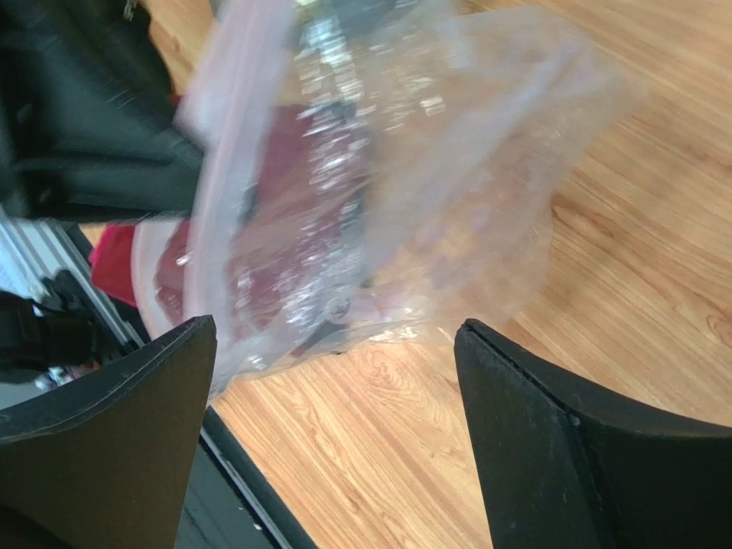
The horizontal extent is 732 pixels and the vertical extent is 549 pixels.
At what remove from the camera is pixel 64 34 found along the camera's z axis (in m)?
0.140

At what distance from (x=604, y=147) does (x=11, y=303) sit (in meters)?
0.558

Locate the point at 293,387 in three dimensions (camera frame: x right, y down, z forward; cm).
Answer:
(-7.0, 10.7, 46.7)

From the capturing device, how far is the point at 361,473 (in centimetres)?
43.4

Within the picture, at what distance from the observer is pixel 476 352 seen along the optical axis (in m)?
0.128

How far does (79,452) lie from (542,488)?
76 mm

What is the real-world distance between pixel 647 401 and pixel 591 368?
0.130 feet

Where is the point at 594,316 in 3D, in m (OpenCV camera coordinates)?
(0.165, 0.030, 0.369)

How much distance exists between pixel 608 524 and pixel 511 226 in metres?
0.342

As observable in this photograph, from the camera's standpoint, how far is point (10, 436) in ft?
0.197

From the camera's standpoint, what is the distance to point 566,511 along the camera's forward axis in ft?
0.261

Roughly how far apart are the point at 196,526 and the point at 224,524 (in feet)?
0.118

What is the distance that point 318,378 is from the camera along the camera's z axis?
457 mm

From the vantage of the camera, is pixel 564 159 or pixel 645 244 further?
pixel 564 159

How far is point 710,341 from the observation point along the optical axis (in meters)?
0.341

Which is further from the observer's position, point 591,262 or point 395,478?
point 395,478

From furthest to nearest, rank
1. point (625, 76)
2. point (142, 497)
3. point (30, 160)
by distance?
point (625, 76) → point (30, 160) → point (142, 497)

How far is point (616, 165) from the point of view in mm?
369

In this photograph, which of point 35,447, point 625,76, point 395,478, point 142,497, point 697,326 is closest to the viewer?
point 35,447

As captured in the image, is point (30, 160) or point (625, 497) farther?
point (30, 160)

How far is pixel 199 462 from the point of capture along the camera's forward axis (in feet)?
1.662

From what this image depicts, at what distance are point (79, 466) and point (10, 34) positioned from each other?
138 millimetres

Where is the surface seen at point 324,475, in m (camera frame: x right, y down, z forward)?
(-0.039, 0.184, 0.448)
